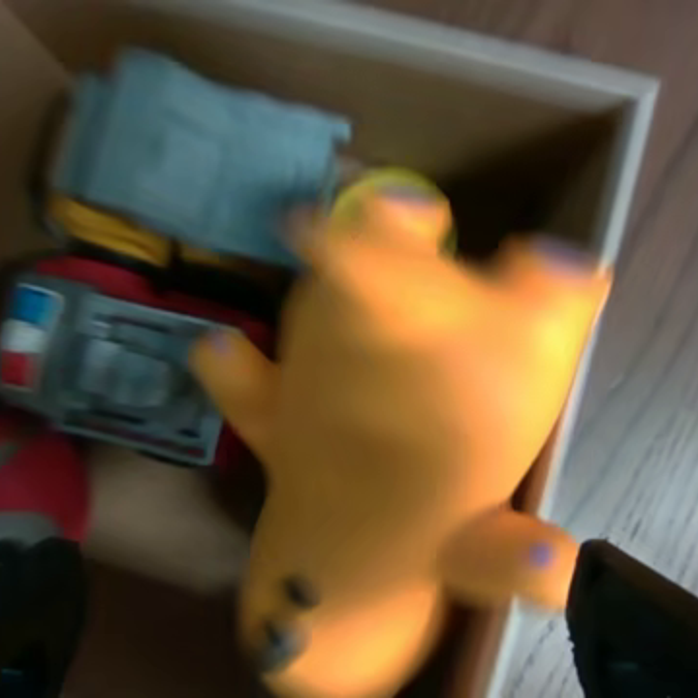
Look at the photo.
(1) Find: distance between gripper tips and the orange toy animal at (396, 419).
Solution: 5 cm.
